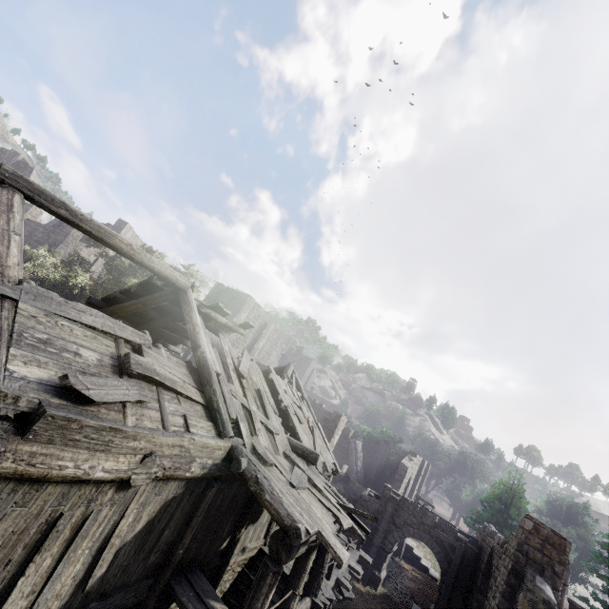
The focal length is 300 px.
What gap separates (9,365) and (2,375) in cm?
15

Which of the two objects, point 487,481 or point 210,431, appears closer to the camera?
point 210,431

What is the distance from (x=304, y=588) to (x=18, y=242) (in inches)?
462

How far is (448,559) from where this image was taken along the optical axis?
16.8 m

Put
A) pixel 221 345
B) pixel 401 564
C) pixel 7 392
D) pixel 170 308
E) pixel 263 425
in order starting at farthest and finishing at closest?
pixel 401 564 > pixel 170 308 > pixel 221 345 > pixel 263 425 > pixel 7 392

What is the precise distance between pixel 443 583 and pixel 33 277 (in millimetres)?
28457

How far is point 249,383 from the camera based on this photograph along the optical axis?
10617 mm

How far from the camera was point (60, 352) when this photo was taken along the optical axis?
4750 millimetres

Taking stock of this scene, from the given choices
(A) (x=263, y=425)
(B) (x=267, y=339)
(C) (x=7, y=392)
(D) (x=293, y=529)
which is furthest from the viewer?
(B) (x=267, y=339)

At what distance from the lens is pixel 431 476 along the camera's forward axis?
217 ft

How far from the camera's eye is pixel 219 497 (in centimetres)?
752

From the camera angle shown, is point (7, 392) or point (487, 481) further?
point (487, 481)

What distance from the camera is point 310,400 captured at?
39750mm

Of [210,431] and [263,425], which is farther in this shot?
[263,425]

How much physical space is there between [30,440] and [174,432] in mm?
2443

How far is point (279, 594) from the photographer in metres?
12.6

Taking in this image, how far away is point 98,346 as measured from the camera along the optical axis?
5.54 metres

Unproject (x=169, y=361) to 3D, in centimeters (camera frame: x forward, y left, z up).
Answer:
(754, 333, -140)

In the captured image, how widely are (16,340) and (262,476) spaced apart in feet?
17.6

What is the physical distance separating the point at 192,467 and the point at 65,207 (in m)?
6.46

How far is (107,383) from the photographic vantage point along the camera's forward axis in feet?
16.3

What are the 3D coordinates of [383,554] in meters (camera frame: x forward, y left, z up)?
(18.05, -4.71, -14.80)

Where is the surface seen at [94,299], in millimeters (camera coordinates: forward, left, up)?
(10953, 7547, 188)
